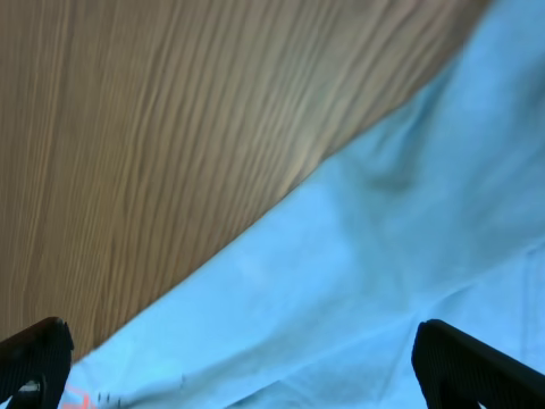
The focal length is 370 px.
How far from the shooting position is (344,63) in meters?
0.217

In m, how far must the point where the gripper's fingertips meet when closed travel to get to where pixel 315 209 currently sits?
0.160

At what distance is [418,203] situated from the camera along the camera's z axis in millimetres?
224

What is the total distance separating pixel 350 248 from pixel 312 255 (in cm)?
2.6

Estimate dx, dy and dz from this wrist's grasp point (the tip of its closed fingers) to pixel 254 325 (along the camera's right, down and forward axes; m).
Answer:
(-0.006, 0.061, 0.197)

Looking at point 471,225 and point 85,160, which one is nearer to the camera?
point 471,225

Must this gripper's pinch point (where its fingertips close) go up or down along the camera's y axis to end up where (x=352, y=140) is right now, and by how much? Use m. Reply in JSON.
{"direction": "up", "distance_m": 0.073}

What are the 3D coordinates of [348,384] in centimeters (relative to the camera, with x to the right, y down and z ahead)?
(5.5, 13.2, 27.6)

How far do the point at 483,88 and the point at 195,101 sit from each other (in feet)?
0.568

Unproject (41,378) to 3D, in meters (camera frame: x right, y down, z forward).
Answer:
(-0.052, 0.039, 0.078)

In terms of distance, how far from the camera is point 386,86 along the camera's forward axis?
0.213 m

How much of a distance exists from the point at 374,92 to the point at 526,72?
0.233 feet

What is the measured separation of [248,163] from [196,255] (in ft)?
0.298

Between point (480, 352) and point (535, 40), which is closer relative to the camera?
point (480, 352)

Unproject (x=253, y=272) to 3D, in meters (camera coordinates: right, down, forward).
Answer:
(-0.015, 0.051, 0.278)

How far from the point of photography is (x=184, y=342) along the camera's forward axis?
1.066ft

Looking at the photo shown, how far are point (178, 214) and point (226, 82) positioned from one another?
10.9 centimetres

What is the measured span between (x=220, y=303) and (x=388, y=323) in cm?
12.8

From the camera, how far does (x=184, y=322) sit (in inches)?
12.51

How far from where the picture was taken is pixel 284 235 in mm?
260

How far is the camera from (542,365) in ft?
0.742

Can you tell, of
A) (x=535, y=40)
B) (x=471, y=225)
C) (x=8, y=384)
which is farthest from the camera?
(x=471, y=225)

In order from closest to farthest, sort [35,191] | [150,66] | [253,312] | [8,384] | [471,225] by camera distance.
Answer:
[8,384]
[471,225]
[150,66]
[253,312]
[35,191]

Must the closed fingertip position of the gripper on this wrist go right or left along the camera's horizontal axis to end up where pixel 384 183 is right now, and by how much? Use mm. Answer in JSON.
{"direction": "right", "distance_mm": 75}

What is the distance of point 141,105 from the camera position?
0.895ft

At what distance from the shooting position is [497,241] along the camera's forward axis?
0.707 feet

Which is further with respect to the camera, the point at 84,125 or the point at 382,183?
the point at 84,125
